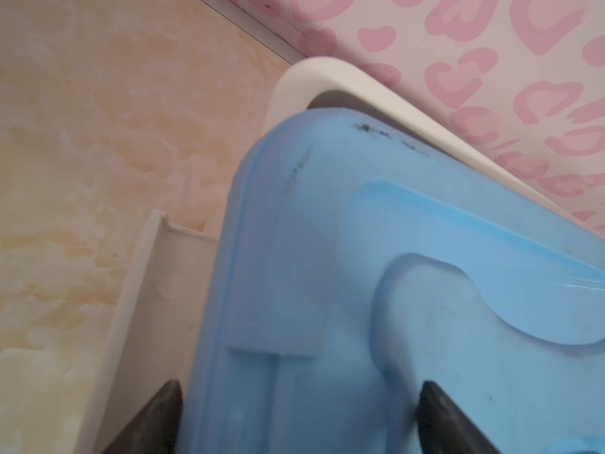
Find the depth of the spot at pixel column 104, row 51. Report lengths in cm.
24.2 centimeters.
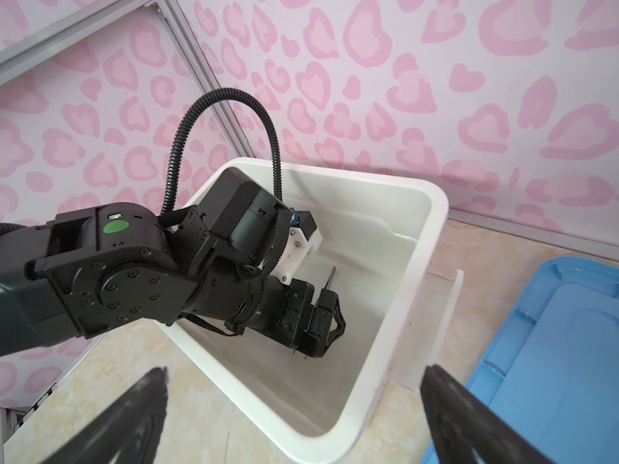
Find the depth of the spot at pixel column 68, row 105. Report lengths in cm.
43.9 centimeters.
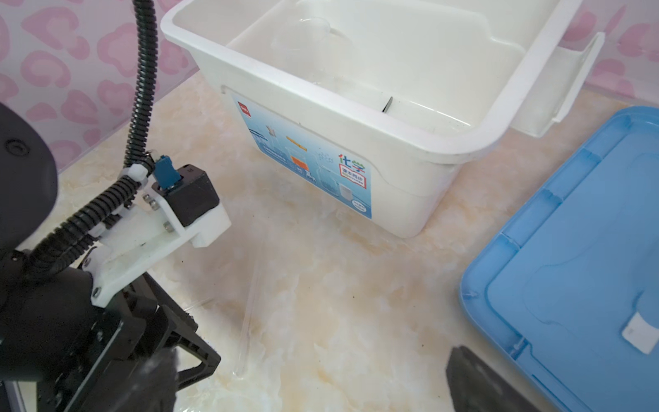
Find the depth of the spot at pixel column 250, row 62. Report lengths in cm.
21.6 centimeters.
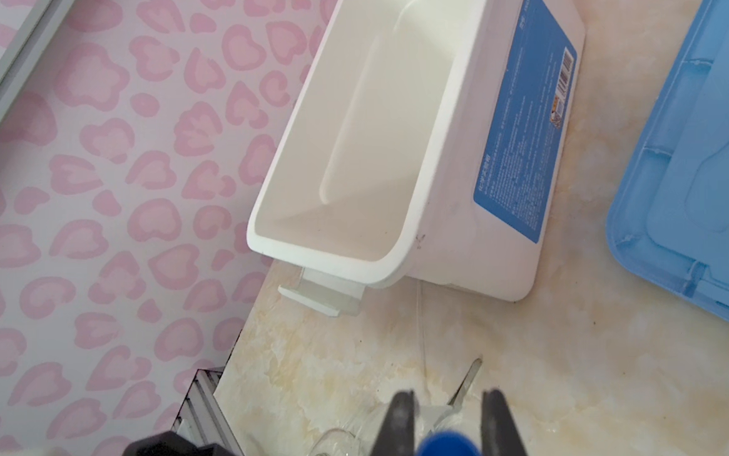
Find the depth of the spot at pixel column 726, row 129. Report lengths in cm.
25.3 centimeters.
